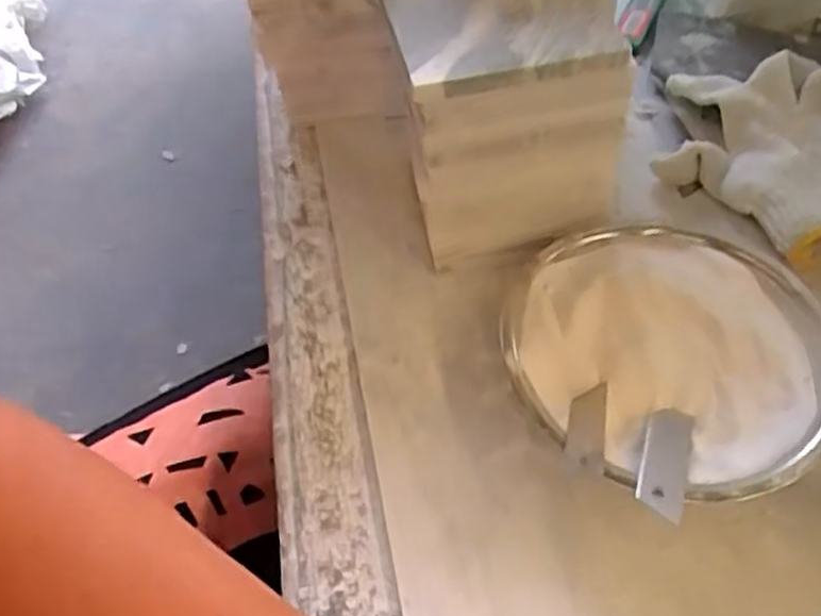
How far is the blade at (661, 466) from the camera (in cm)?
33.4
